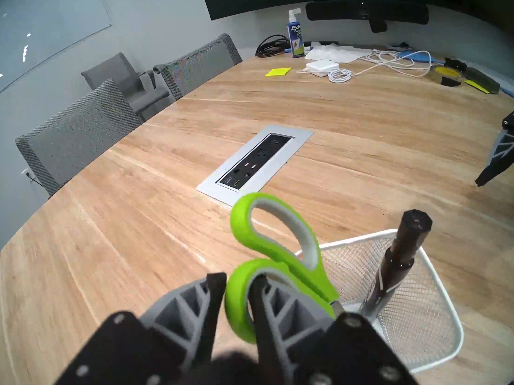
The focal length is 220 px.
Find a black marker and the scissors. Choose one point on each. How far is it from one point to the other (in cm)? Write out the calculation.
Black marker: pixel (414, 229), depth ~ 9.9 cm
Scissors: pixel (304, 275), depth ~ 12.8 cm
Gap in the image plane ~ 5.4 cm
Depth gap = 12.8 - 9.9 = 2.9 cm
Distance = sqrt(gap in the image plane**2 + depth gap**2) = sqrt(5.4**2 + 2.9**2) = 6.1 cm
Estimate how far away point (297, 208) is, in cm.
33.9
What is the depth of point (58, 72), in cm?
162.6
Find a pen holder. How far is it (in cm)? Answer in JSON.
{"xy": [418, 323], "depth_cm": 19.7}
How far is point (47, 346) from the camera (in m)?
0.288
